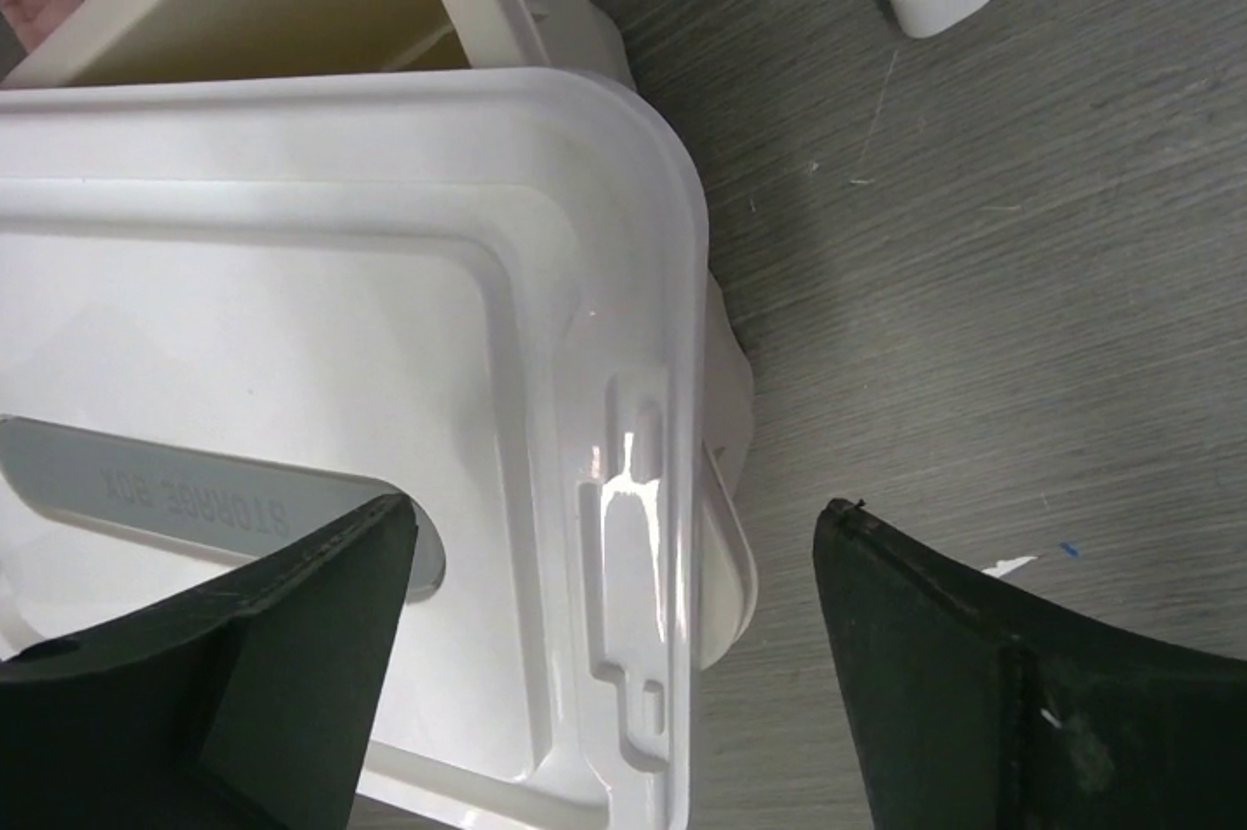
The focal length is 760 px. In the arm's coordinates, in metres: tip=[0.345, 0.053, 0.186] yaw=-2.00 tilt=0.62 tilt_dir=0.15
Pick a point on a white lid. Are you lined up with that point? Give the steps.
White lid: at (347, 277)
Where the gripper would land, going straight down: (633, 483)
Gap right in the image ≈ -0.070 m
Gap up in the image ≈ 0.040 m
Image right, in the arm's axes = (cos(yaw), sin(yaw)) = (cos(-2.00), sin(-2.00)) = (-0.416, -0.909)
Image up, in the arm's axes = (-sin(yaw), cos(yaw)) = (0.909, -0.416)
Move = gap right × image right + gap up × image up = -0.070 × (-0.416, -0.909) + 0.040 × (0.909, -0.416) = (0.065, 0.047) m
Target = tip + move = (0.345, 0.053) + (0.065, 0.047) = (0.410, 0.100) m
Length of the move = √(0.065² + 0.047²) = 0.080 m
Lined up (within 0.02 m)? 0.080 ≥ 0.02, so no
